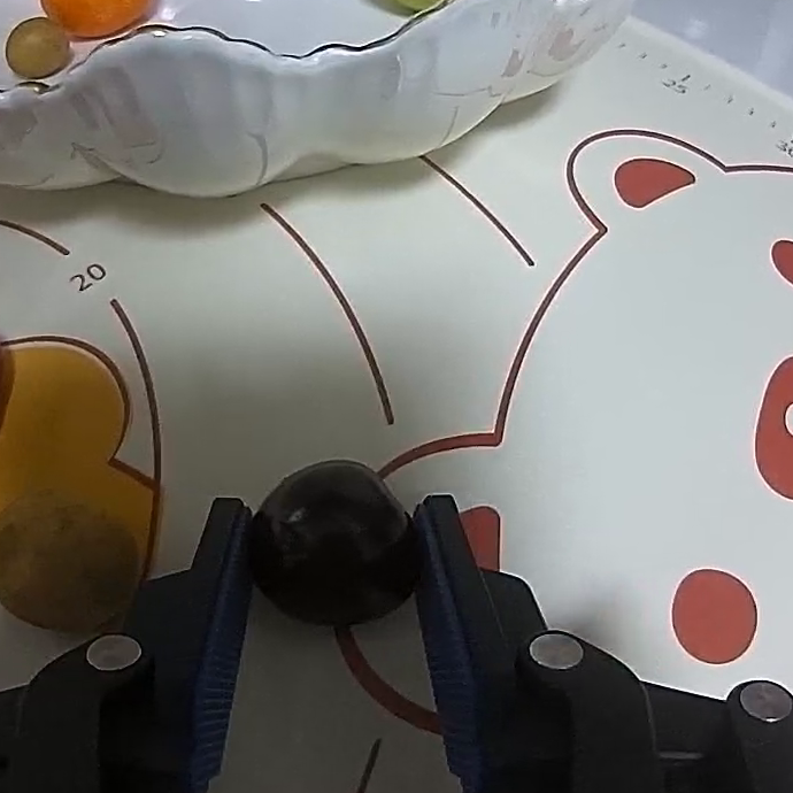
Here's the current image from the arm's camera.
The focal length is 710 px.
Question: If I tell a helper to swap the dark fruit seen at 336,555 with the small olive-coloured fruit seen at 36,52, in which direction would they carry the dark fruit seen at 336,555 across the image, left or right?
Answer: Left.

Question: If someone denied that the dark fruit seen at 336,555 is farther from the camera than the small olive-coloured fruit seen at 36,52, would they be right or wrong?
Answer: Right.

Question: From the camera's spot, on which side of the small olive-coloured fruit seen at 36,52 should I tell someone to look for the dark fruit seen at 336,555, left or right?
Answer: Right.

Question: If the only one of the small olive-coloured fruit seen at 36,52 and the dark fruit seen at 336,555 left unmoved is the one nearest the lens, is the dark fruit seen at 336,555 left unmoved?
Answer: Yes.

